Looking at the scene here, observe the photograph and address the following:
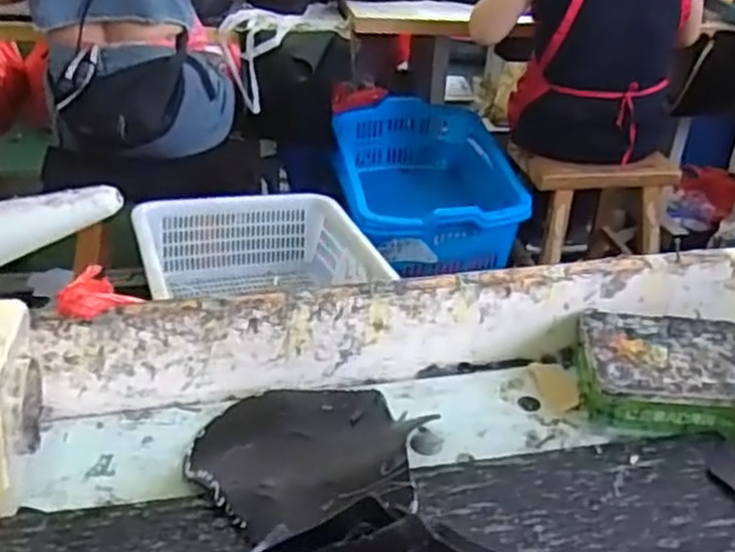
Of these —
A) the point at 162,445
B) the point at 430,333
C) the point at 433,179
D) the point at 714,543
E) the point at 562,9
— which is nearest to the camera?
the point at 714,543

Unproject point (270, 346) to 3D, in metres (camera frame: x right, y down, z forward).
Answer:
(-0.080, 0.058, 0.640)

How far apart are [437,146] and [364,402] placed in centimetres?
157.5

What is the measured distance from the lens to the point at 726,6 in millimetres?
2102

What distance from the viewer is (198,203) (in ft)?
4.407

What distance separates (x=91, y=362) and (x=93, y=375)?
0.012m

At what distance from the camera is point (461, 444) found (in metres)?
0.612

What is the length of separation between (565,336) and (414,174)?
4.864 ft

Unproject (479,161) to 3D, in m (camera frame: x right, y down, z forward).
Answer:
(0.305, -0.312, 2.051)

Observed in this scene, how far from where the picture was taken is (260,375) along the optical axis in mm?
652

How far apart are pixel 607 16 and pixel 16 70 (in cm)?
158.9

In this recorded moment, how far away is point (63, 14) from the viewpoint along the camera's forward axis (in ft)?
4.873

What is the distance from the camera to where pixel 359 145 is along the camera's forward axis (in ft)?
6.845

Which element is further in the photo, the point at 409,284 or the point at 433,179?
the point at 433,179

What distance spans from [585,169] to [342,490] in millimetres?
1470

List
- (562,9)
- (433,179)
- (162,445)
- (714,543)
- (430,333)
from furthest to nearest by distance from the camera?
(433,179)
(562,9)
(430,333)
(162,445)
(714,543)

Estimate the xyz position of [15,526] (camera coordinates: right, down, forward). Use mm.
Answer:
(-223, 159, 505)

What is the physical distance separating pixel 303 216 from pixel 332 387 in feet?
2.535

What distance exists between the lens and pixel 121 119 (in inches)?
60.02

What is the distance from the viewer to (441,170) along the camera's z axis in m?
2.138

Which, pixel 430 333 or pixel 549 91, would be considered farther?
pixel 549 91

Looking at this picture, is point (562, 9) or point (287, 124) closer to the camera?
point (562, 9)

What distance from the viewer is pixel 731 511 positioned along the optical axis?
541 mm
